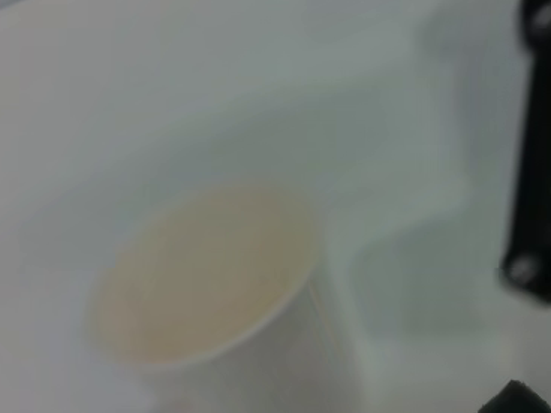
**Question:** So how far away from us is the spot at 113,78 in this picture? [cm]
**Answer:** 54.4

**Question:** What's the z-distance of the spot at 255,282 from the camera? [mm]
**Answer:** 282

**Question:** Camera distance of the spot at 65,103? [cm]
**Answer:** 54.5

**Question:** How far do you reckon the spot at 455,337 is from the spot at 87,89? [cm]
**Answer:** 31.4

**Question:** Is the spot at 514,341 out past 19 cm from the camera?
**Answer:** Yes.

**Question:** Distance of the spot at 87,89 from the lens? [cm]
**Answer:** 54.6

